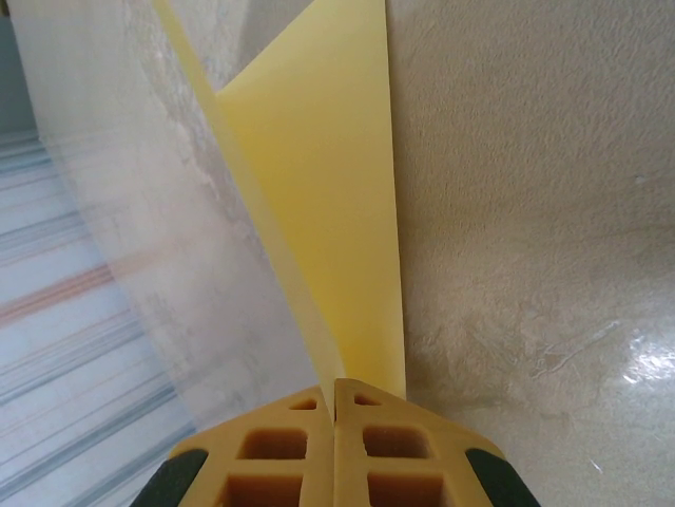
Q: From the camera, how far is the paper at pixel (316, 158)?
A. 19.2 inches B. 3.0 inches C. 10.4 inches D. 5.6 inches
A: D
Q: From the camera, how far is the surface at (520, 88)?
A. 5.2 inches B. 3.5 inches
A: B
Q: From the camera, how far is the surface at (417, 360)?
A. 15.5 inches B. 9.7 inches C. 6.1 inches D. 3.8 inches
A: C
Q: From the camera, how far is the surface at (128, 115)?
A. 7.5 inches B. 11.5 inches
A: B
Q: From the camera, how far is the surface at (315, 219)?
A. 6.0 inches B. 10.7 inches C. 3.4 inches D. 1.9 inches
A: A
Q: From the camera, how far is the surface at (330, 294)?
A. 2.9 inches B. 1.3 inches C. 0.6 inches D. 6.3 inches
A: D
